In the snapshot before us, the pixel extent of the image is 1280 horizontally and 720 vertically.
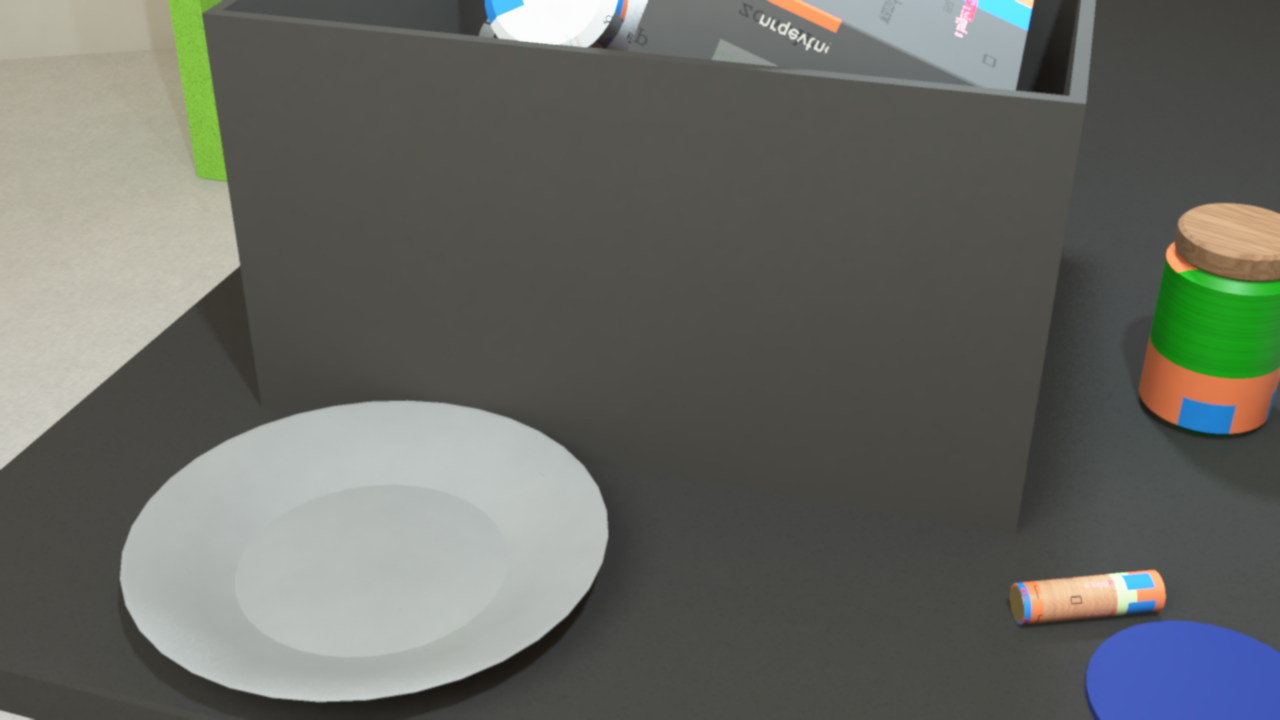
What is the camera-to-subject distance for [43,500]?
0.758 m

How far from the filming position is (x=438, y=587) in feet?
2.282

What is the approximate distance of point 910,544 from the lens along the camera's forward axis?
72.9cm

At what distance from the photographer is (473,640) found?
25.85 inches

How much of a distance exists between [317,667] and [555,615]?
0.335ft

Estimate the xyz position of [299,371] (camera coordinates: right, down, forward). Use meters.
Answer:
(-0.180, 0.006, 0.808)

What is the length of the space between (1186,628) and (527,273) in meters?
0.341

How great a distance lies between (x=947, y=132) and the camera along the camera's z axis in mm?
643

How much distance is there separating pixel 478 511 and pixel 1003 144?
0.301 m

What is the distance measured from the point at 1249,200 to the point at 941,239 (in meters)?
0.482

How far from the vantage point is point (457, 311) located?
76.0 cm

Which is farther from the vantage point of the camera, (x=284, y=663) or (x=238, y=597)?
(x=238, y=597)

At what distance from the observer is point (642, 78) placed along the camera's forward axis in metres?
0.669

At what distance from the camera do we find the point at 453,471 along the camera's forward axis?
0.765 m

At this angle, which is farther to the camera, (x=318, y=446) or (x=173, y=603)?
(x=318, y=446)

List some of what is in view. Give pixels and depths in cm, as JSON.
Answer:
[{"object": "jar", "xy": [1217, 323], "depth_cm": 76.8}]

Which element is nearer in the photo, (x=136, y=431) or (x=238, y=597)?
(x=238, y=597)

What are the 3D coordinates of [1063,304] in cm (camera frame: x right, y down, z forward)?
(25.6, -3.4, 92.8)
